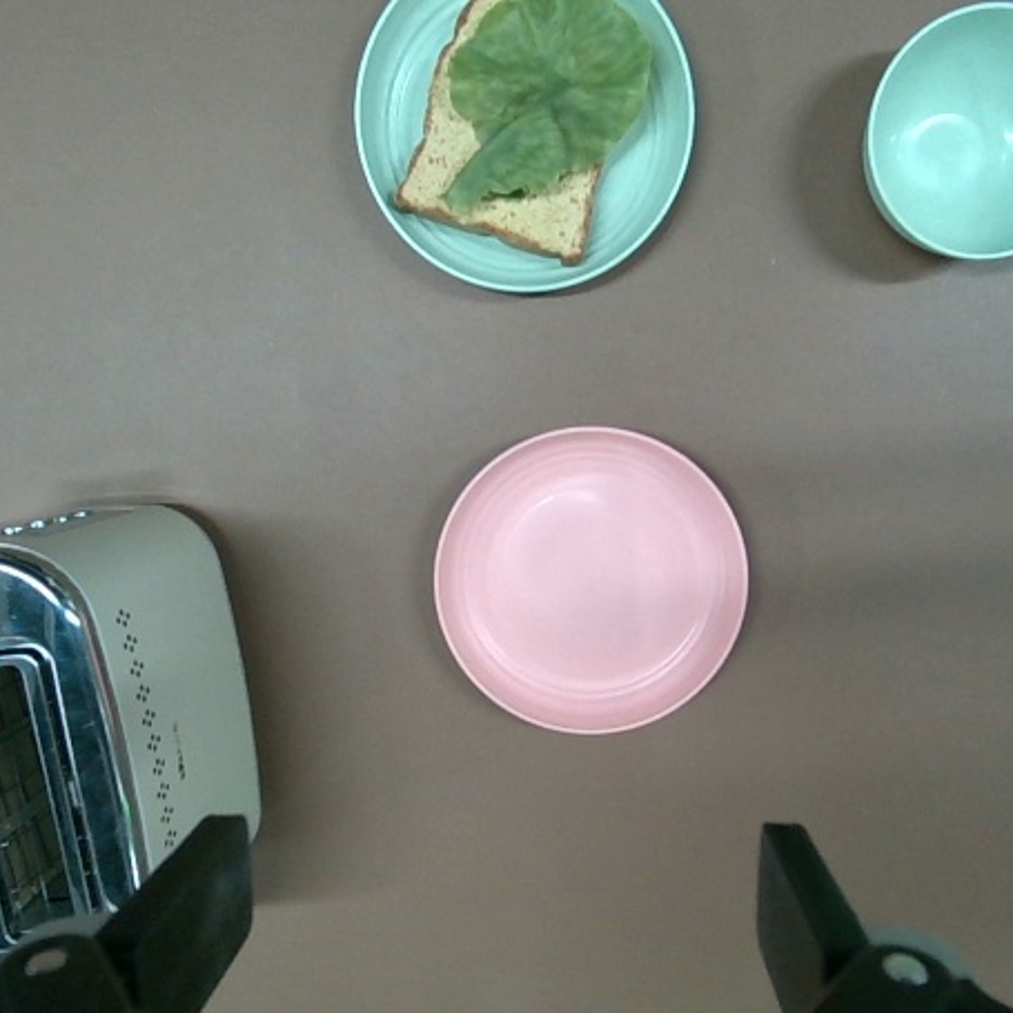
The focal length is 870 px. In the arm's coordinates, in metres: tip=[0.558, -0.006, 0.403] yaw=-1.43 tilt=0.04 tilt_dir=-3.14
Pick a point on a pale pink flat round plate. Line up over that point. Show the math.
Pale pink flat round plate: pixel (591, 579)
Spot straight below the gripper: (549, 562)
Offset right in the image ≈ 0.027 m
Offset up in the image ≈ -0.012 m
Image right, in the arm's axes = (cos(yaw), sin(yaw)) = (cos(-1.43), sin(-1.43)) = (0.140, -0.990)
Image up, in the arm's axes = (-sin(yaw), cos(yaw)) = (0.990, 0.140)
Move = offset right × image right + offset up × image up = 0.027 × (0.140, -0.990) + (-0.012) × (0.990, 0.140) = (-0.008, -0.028) m
New position = tip + move = (0.558, -0.006) + (-0.008, -0.028) = (0.550, -0.034) m
Distance to move = √((-0.008)² + (-0.028)²) = 0.029 m
Already lined up (within 0.02 m)? 0.029 ≥ 0.02, so no
